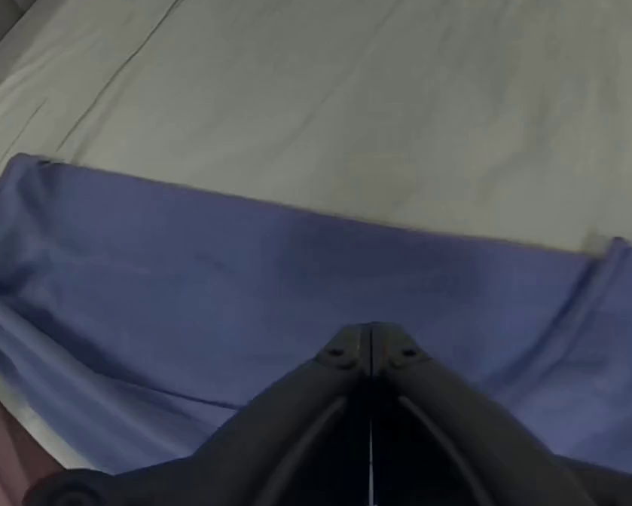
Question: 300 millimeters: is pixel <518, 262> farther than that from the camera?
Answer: No

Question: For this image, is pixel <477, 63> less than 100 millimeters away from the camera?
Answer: No

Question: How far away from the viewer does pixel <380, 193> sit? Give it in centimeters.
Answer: I'd say 23.7 centimeters.

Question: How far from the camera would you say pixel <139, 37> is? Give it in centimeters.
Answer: It's 40.2 centimeters away.

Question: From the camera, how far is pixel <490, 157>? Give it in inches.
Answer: Looks like 8.8 inches.

